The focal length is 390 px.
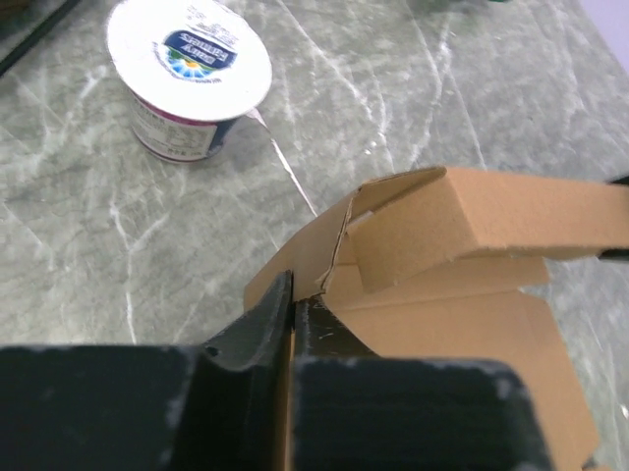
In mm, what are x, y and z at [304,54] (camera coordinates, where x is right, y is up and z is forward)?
(-7, 142, 296)

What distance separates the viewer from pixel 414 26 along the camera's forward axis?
37.0cm

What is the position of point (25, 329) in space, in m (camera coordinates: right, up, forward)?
(-0.129, -0.041, 0.170)

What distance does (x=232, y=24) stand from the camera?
0.191 m

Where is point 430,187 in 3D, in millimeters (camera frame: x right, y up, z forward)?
(38, 16, 123)

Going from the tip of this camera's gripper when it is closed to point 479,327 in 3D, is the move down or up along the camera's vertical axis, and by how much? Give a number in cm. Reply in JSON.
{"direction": "down", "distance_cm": 4.6}

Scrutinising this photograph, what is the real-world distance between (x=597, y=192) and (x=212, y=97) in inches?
6.64

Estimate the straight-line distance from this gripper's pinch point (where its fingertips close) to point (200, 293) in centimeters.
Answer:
8.0

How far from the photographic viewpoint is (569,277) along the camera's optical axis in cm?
34.6

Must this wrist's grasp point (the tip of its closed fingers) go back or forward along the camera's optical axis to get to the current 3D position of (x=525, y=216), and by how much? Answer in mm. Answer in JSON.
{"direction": "back", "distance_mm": 23}

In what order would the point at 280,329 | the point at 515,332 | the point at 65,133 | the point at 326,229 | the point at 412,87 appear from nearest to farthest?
the point at 280,329
the point at 326,229
the point at 65,133
the point at 515,332
the point at 412,87

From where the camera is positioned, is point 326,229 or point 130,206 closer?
point 326,229

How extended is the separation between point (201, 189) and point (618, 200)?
20.6 cm

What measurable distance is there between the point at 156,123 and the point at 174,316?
0.096 meters

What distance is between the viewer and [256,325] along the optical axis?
9.4 cm

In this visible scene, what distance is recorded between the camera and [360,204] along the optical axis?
0.134m

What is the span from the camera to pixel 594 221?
0.478 ft

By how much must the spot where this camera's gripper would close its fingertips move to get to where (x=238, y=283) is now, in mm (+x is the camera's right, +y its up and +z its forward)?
(-36, -8, 68)

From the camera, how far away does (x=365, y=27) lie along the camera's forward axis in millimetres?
337

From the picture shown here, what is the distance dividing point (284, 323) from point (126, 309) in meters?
0.127

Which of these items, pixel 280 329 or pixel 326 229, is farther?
pixel 326 229

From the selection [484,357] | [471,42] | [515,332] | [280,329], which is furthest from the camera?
[471,42]

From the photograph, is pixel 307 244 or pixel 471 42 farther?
pixel 471 42

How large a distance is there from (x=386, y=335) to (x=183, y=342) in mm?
122

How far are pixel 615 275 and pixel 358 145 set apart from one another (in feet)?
0.985

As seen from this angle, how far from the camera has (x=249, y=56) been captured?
0.616ft

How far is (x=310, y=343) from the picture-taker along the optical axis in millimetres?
82
